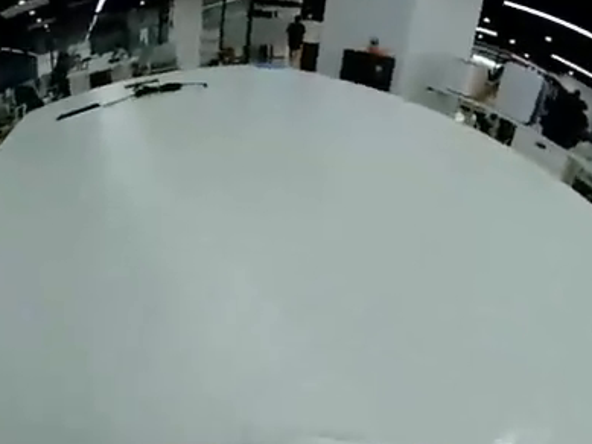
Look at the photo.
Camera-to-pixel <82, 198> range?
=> Roughly 29.6 centimeters from the viewpoint.
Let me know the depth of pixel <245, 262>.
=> 22.6 centimeters.
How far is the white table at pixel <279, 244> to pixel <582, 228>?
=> I'd say 54.4 centimeters.
